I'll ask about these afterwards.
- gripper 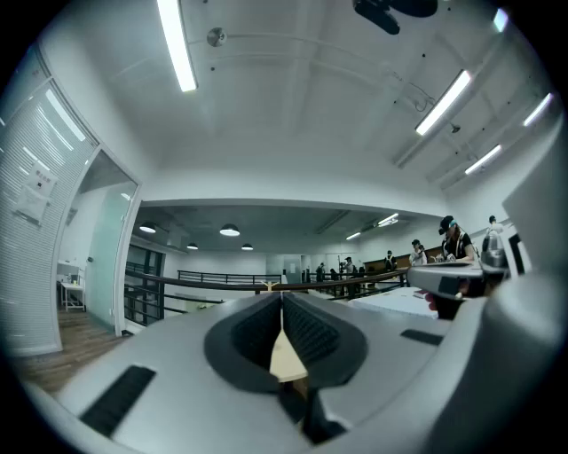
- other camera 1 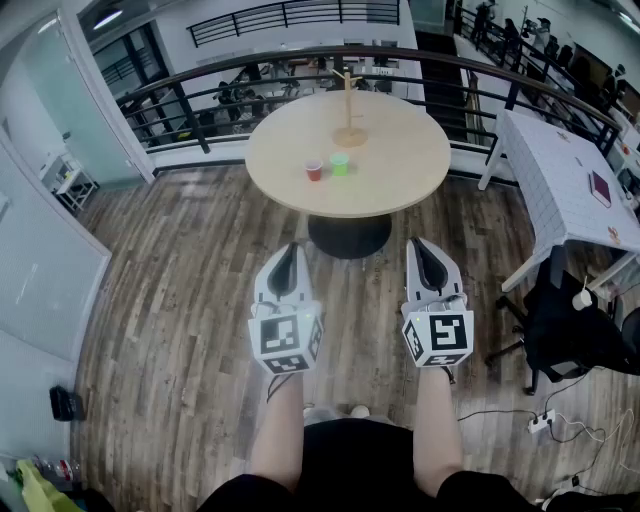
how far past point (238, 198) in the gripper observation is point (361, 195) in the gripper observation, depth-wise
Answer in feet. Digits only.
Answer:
0.9
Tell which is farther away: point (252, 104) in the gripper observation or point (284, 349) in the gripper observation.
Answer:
point (252, 104) in the gripper observation
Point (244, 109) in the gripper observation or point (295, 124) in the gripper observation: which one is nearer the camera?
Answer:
point (244, 109) in the gripper observation
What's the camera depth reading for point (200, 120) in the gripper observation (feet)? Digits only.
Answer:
5.3
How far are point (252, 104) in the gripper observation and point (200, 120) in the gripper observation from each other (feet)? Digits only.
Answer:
2.9
